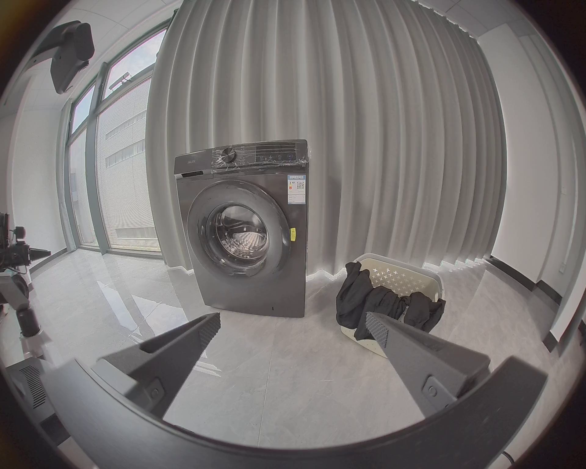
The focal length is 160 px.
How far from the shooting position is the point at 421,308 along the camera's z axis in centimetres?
36.1

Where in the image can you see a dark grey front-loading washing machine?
(247,229)

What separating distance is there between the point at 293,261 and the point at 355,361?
51.8 cm

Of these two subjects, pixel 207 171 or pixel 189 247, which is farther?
pixel 189 247

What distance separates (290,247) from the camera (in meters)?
0.656

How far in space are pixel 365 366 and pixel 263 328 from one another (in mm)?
511

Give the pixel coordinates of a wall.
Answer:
(532, 202)

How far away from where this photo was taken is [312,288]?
1048 millimetres

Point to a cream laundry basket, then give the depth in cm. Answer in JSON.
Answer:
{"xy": [403, 274], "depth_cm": 63.5}

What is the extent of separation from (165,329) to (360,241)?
135.8 centimetres

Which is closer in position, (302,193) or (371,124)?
(302,193)

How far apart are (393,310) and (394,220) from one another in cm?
76.9

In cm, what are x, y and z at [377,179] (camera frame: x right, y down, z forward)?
(54.3, -35.8, 92.3)

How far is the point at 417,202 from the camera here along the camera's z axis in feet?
3.185

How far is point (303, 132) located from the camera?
0.888m

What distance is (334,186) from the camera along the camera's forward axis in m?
0.980

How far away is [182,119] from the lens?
2.726 ft

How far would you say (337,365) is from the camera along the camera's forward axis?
52.8 centimetres

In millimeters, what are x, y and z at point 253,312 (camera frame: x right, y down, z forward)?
(-216, 425, 796)

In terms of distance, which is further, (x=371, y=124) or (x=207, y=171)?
(x=371, y=124)
